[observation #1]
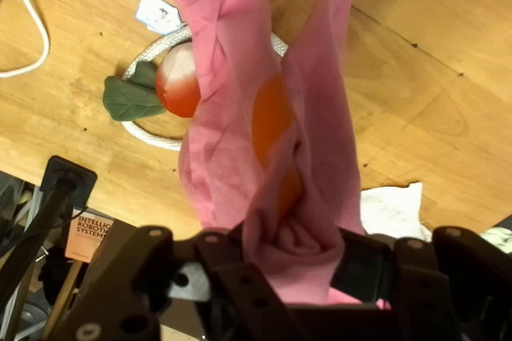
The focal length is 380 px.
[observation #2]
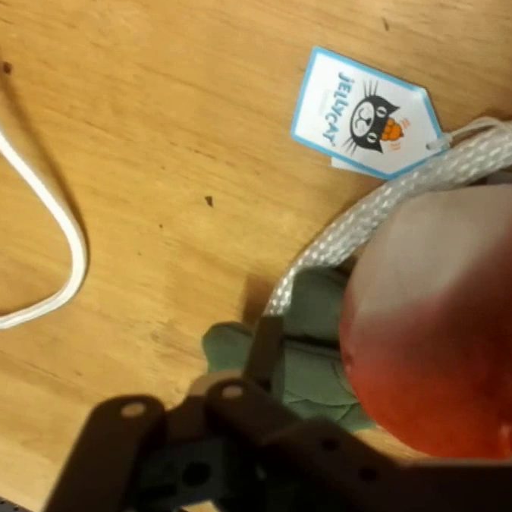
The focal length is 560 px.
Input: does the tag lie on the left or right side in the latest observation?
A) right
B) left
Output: A
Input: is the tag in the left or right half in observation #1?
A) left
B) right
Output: A
